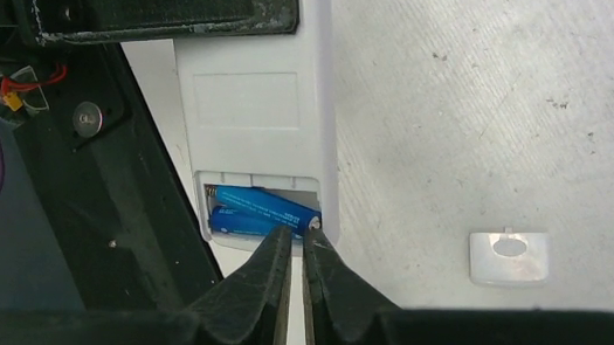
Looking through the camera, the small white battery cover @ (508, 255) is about 29.6 centimetres away.
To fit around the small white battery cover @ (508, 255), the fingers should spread 4.7 centimetres.
